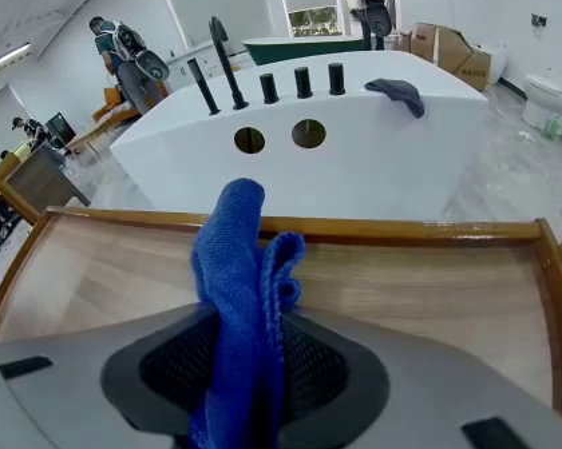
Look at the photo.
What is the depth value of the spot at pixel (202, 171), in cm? Looks like 77.6 centimeters.
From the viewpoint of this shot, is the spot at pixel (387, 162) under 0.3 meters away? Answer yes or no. No.
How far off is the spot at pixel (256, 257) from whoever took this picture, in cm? Maybe 10.3 centimeters.
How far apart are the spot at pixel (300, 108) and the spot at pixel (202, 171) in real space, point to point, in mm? Roughly 467 millimeters in a straight line.
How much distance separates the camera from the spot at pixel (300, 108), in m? The spot at pixel (300, 108) sits about 0.545 meters away.
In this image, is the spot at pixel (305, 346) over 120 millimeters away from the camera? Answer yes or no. No.
